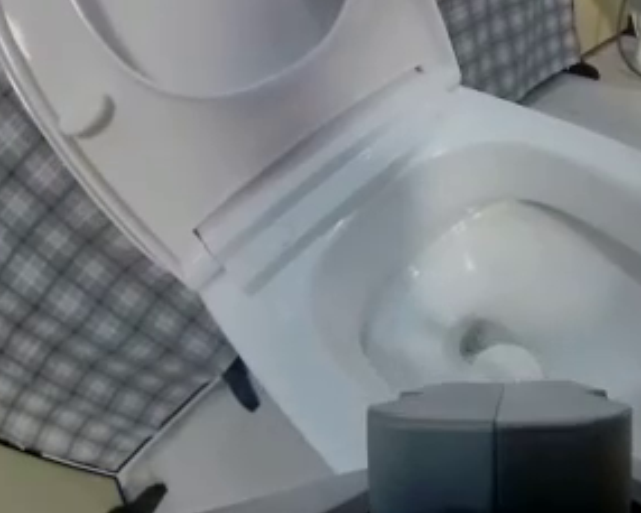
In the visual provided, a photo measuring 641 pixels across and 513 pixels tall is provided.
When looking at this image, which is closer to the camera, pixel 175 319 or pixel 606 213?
pixel 606 213

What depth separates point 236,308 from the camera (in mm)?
308

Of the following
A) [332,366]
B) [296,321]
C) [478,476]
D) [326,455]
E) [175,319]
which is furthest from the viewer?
[175,319]

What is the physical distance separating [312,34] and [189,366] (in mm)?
658

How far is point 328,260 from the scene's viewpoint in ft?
1.003

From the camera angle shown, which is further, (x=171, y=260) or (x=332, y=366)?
(x=171, y=260)

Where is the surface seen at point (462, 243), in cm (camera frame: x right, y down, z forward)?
(14.9, -1.6, 34.2)

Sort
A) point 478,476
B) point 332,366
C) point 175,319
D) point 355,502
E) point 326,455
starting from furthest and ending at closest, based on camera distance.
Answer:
point 175,319 > point 332,366 > point 326,455 > point 355,502 > point 478,476

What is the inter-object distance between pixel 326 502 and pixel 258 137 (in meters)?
0.295

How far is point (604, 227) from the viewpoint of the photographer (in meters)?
0.225

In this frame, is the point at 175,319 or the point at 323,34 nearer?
the point at 323,34

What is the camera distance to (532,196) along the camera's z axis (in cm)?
29.0

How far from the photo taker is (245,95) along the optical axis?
0.291 m

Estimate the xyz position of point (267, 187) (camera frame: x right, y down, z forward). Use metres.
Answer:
(-0.050, -0.064, 0.337)

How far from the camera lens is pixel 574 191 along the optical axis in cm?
24.0

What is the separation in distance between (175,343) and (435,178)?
60.9 centimetres

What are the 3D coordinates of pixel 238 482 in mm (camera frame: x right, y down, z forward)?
(-204, 451, 670)

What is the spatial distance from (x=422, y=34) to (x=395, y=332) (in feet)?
1.065

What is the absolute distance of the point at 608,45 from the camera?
924mm

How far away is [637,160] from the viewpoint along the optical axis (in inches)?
7.42

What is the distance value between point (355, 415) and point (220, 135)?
244mm

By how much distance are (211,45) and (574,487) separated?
0.387m

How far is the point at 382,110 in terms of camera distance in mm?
345
